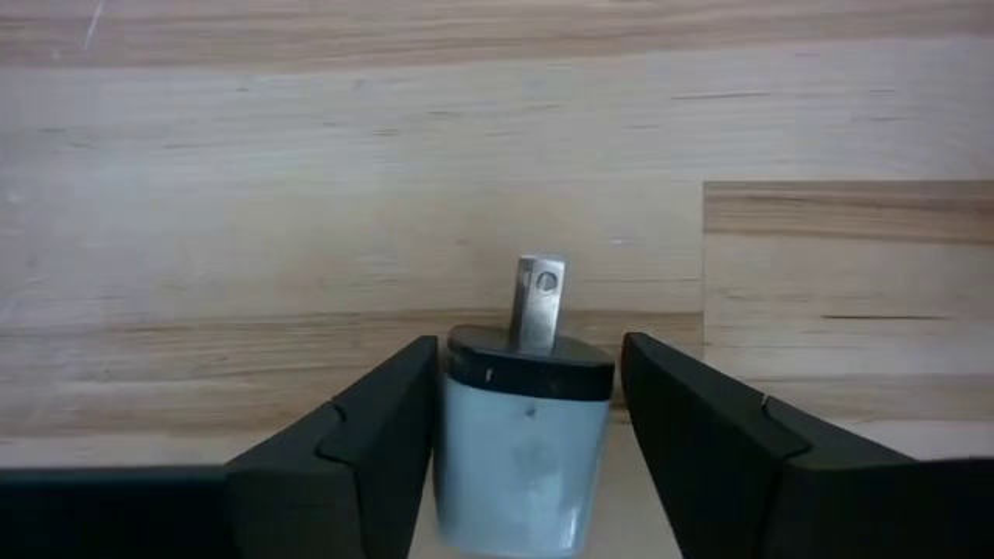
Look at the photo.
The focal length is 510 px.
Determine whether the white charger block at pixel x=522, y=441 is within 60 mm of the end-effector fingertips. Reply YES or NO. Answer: YES
